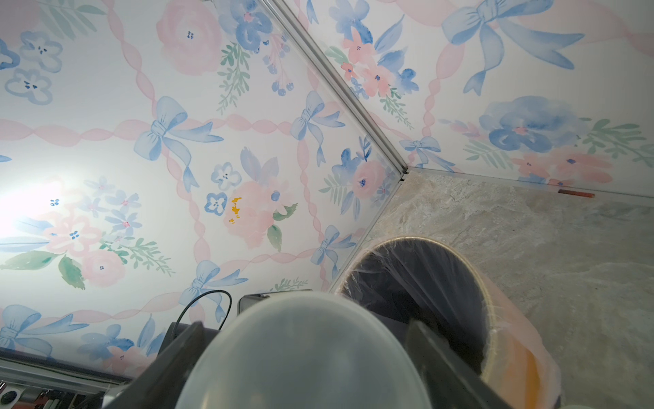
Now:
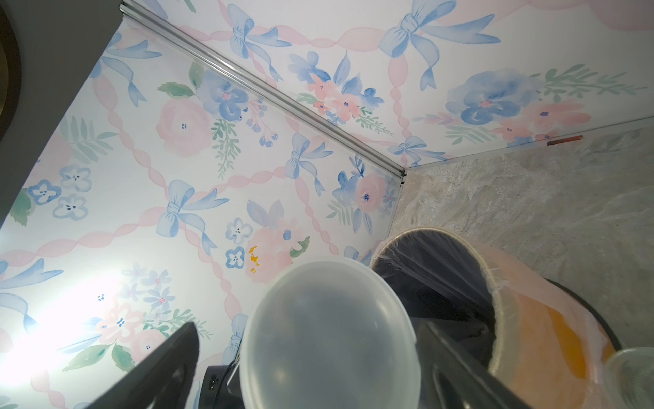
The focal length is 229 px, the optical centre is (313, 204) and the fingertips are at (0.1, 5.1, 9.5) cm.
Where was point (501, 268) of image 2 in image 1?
[503, 308]
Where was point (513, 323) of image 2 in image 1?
[501, 365]
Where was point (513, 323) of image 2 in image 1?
[502, 365]
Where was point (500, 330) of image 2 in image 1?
[488, 368]
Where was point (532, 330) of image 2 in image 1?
[514, 375]
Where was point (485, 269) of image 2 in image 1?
[489, 304]
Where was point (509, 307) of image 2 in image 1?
[502, 350]
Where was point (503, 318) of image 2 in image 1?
[494, 358]
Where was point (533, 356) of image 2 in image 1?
[505, 396]
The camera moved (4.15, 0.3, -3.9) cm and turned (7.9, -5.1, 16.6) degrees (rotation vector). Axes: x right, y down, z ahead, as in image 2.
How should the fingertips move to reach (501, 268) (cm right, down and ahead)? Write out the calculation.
In image 1: (503, 308)
Lens distortion: small
Without the rotation = (503, 308) rotated by (-7.9, 5.1, -16.6) degrees = (585, 287)
Shift in x = 585 - 501 = 84 px
Pixels from centre = 585 - 313 = 272 px
Depth = (focal length · move right - pixels from centre · move ahead) / shift = (229 · 4.15 - 272 · (-3.9)) / 84 = (950.35 - (-1060.8)) / 84 = 2011.15 / 84 = 23.9 cm
Right of the camera ≈ 19.8 cm
Down from the camera ≈ 6.2 cm
Offset = (right, down, depth) - fingertips = (19.8, 6.2, 23.9) - (0.1, 5.1, 9.5) = (19.7, 1.1, 14.4) cm
Between the fingers? no
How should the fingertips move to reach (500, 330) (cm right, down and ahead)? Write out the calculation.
In image 1: (488, 368)
Lens distortion: small
Without the rotation = (488, 368) rotated by (-7.9, 5.1, -16.6) degrees = (599, 364)
Shift in x = 599 - 500 = 99 px
Pixels from centre = 599 - 313 = 286 px
Depth = (focal length · move right - pixels from centre · move ahead) / shift = (229 · 4.15 - 286 · (-3.9)) / 99 = (950.35 - (-1115.4)) / 99 = 2065.75 / 99 = 20.9 cm
Right of the camera ≈ 17.2 cm
Down from the camera ≈ 10.7 cm
Offset = (right, down, depth) - fingertips = (17.2, 10.7, 20.9) - (0.1, 5.1, 9.5) = (17.1, 5.6, 11.4) cm
Between the fingers? no
